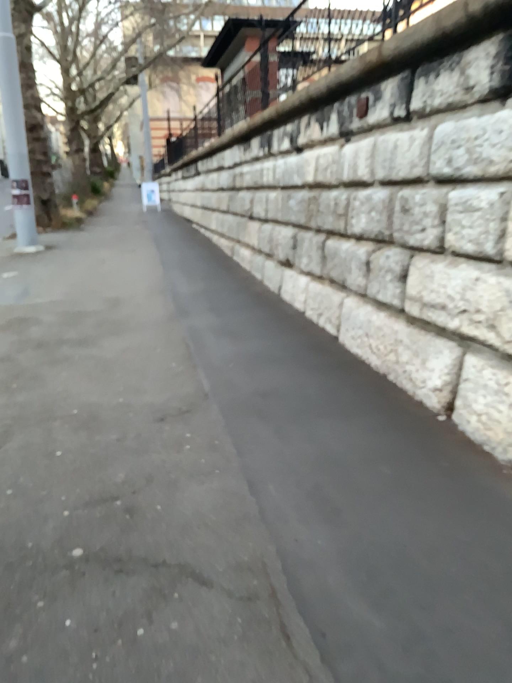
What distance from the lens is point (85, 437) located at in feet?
11.0

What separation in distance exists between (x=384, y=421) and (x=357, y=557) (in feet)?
4.35

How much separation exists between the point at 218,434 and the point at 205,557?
1.08 m

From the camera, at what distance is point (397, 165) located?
4.29m

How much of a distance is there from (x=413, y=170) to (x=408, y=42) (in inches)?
36.8

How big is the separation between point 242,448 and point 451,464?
3.57 ft

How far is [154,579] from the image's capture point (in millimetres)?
2162

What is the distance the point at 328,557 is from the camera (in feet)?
7.36

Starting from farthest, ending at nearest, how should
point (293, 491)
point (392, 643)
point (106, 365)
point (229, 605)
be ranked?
point (106, 365) > point (293, 491) > point (229, 605) > point (392, 643)

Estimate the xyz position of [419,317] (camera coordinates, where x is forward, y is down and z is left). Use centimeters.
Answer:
(394, -11, -112)

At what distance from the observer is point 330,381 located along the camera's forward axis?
4152 millimetres

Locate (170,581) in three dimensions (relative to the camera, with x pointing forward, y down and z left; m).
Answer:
(2.14, 0.92, 0.31)

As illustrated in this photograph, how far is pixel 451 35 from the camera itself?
352 cm

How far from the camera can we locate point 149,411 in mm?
3691

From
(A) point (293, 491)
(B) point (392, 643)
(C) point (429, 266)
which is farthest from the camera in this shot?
(C) point (429, 266)

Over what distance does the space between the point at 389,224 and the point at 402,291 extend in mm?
575

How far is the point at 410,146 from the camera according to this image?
4098 mm

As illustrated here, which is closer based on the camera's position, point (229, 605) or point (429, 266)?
point (229, 605)

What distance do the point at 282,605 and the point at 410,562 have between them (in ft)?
1.76

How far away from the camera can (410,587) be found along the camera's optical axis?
208 centimetres

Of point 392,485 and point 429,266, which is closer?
point 392,485

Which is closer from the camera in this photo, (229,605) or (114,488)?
(229,605)

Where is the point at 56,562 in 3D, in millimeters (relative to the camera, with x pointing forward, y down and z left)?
(2270, 904, 786)
